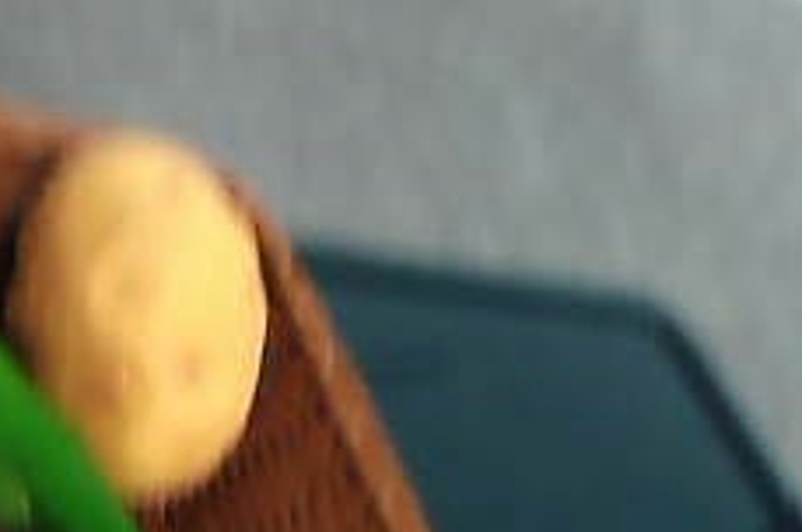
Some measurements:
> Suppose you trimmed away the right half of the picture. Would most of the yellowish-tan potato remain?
yes
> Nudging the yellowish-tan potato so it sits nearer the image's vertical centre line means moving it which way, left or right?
right
